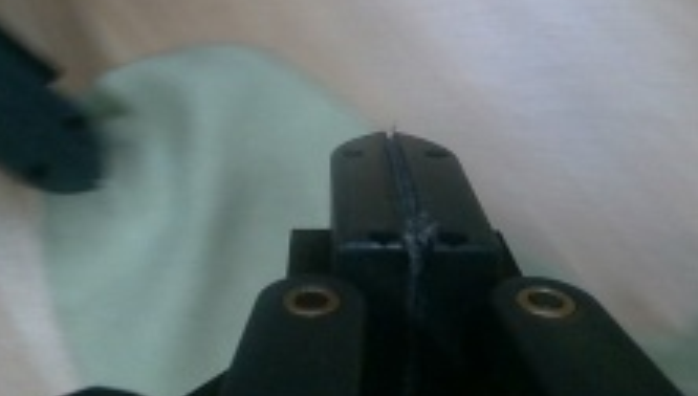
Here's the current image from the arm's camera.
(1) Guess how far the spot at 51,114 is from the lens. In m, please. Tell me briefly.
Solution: Estimated at 0.125m.
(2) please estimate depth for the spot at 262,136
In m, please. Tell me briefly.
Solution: Close to 0.146m.
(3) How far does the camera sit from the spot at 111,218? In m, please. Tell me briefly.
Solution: 0.143m or so.
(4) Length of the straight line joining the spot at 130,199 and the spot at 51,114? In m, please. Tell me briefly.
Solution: Around 0.026m.
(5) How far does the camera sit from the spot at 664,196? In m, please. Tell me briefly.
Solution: The depth is 0.138m.
